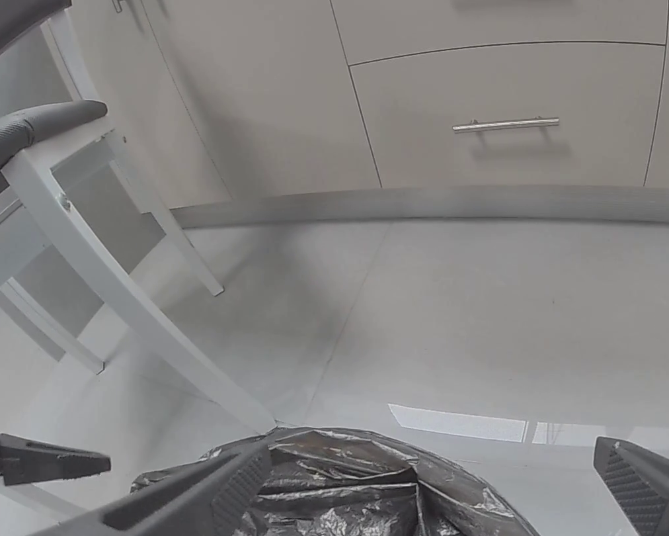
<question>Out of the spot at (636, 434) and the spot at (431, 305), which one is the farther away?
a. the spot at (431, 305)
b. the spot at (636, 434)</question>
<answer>a</answer>
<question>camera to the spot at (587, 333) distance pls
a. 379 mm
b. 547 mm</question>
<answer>a</answer>
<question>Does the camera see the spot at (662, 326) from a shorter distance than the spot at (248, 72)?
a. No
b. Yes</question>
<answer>b</answer>
